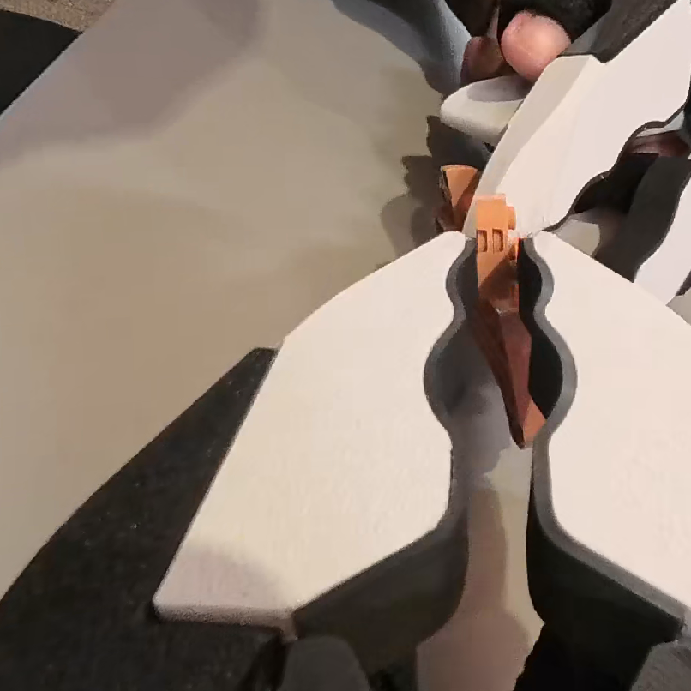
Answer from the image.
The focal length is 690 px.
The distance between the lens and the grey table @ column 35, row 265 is two hundred sixteen millimetres.
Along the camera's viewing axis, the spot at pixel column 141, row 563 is seventy-five millimetres out.
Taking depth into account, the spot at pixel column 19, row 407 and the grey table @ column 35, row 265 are forty-six millimetres apart.
